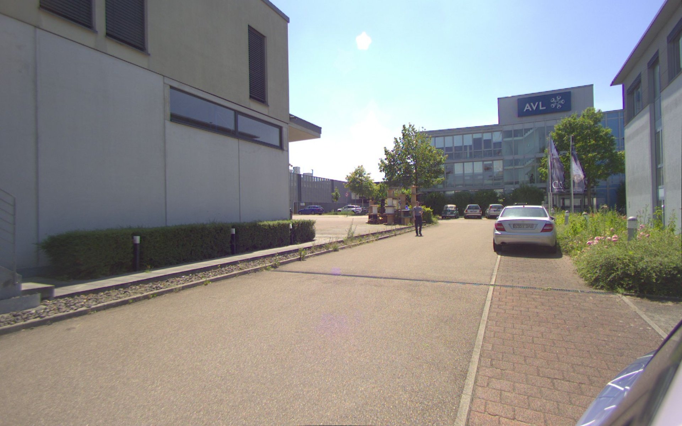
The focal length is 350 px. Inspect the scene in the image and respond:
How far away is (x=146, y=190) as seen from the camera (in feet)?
29.8

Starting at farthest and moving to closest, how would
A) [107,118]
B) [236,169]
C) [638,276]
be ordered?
[236,169] → [107,118] → [638,276]

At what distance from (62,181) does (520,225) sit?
38.1ft

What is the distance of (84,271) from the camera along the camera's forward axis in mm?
6760

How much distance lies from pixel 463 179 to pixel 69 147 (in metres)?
45.2

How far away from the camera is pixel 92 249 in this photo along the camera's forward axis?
6.75 metres

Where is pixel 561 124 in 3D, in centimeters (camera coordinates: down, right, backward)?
(-827, 2285, -3581)

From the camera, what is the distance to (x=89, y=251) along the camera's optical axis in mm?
6695

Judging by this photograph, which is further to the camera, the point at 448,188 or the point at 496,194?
the point at 448,188

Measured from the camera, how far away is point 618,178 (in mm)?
39786

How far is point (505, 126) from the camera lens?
44.8 meters

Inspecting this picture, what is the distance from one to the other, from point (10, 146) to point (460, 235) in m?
16.1

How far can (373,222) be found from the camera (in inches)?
1115

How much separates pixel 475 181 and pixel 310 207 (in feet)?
79.7

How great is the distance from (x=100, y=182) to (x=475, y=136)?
150 feet

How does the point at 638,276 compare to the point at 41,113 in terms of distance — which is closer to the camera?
the point at 638,276

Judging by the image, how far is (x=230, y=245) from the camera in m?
10.6

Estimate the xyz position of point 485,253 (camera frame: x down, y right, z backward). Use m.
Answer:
(1.29, 4.43, -10.49)

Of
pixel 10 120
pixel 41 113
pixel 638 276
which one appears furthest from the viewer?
pixel 41 113

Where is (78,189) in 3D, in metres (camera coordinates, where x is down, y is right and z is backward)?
(-0.40, -5.62, -7.68)

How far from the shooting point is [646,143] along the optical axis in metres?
18.9

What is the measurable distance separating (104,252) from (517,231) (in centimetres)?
1046

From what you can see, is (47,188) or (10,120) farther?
(47,188)
